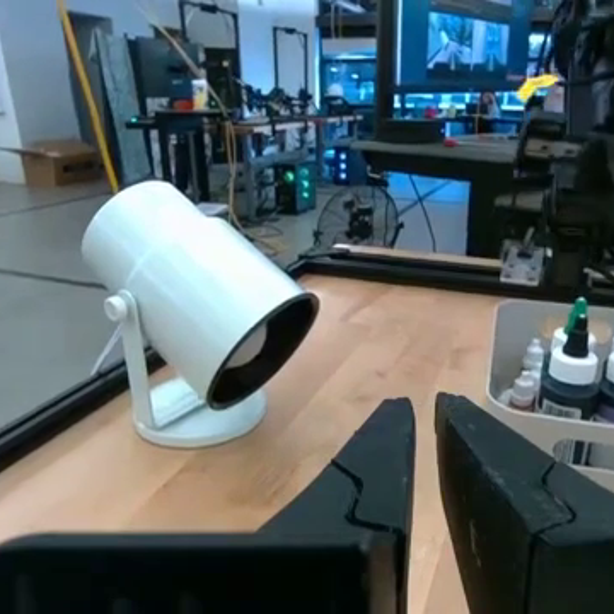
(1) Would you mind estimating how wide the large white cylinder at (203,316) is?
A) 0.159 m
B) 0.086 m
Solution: A
